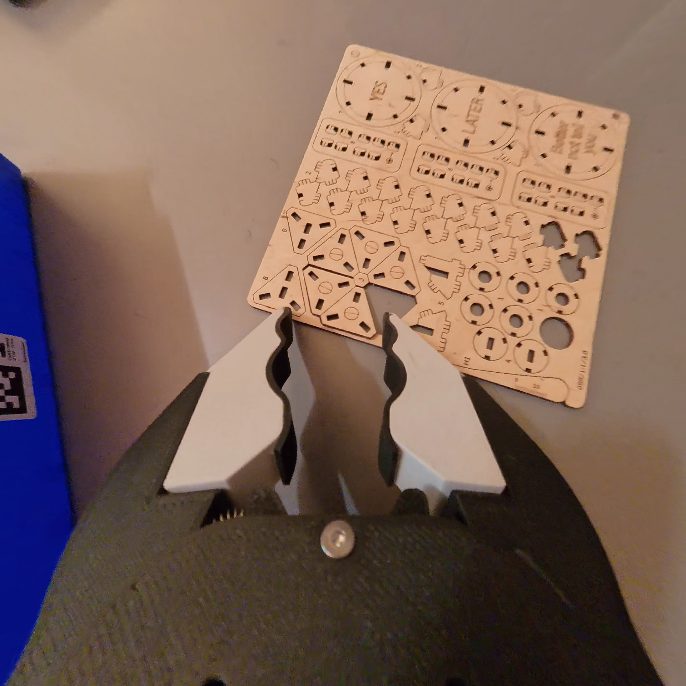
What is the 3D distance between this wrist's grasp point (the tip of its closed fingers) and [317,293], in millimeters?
19

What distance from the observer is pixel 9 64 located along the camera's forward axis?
0.189 metres

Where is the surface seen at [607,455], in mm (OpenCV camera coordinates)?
(132, 56, 143)

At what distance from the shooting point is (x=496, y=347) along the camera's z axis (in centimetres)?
15.2

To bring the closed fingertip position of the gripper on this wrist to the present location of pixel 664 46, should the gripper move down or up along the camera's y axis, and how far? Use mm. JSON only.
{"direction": "up", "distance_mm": 182}

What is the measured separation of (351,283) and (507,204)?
0.340 ft

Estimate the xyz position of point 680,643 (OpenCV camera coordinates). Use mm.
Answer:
(150, 134, 128)

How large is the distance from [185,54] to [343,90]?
11.0 cm

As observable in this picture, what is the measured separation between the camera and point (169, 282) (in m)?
0.162

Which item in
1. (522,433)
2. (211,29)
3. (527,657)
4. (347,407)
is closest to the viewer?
(527,657)

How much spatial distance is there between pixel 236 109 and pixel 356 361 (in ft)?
0.581

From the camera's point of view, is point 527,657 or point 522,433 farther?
point 522,433

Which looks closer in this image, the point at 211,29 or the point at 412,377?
the point at 412,377

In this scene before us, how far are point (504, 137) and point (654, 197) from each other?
9.4 cm

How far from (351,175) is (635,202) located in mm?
168

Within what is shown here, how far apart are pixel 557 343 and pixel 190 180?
0.751 ft

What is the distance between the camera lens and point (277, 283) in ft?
0.522

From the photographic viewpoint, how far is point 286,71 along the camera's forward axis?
0.188 m

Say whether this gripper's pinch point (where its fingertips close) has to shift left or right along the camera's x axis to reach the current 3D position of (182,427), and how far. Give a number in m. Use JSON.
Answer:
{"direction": "left", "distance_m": 0.042}

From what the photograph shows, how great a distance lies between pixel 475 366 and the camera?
0.150 metres

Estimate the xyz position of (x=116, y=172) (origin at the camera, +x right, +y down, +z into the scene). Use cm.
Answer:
(-13.7, -10.3, 17.5)

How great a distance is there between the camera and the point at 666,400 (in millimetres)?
148

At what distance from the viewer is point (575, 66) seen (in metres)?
0.188

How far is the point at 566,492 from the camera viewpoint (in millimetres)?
62

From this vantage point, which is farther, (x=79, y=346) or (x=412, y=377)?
(x=79, y=346)

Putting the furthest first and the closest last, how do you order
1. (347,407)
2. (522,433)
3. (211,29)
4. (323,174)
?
(211,29)
(323,174)
(347,407)
(522,433)

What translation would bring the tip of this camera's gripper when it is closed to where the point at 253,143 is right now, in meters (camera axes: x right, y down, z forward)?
(-0.055, -0.109, 0.026)
